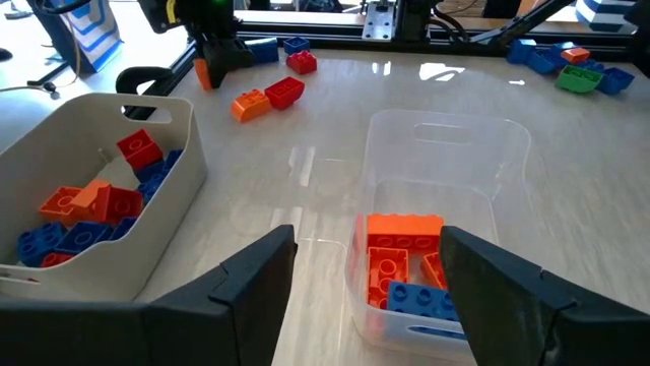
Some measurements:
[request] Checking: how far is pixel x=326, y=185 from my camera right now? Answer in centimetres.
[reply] 35.7 cm
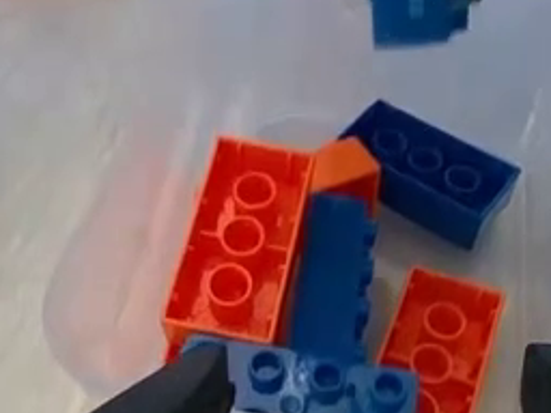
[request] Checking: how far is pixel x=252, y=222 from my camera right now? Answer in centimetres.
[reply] 20.7 cm
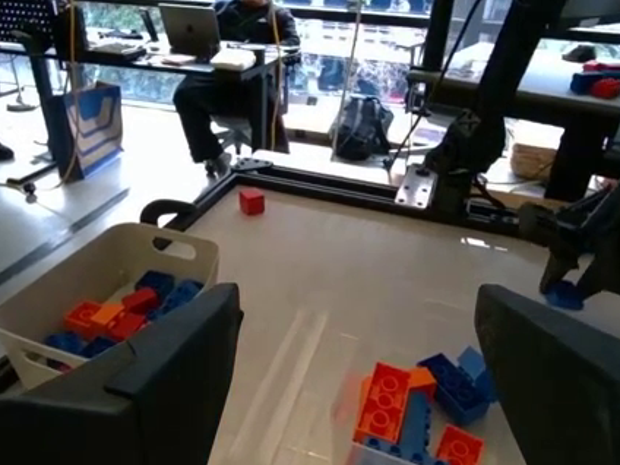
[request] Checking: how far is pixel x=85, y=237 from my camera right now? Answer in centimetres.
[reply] 224.8 cm
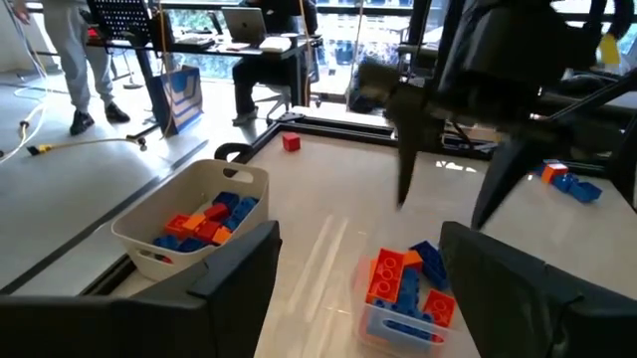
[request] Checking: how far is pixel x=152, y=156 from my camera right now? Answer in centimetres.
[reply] 248.5 cm
